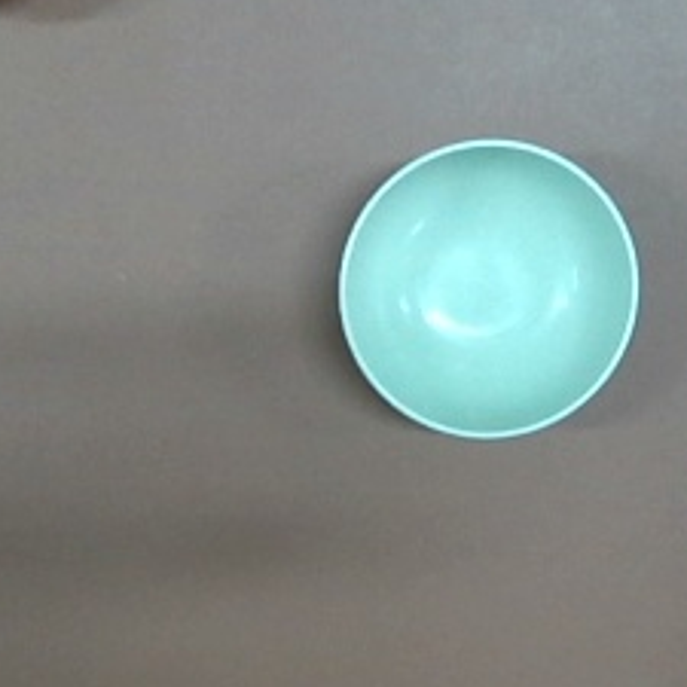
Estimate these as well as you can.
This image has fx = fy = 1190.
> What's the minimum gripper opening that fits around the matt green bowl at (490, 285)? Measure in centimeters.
13.8cm
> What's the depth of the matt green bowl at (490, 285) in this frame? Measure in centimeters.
57.6cm
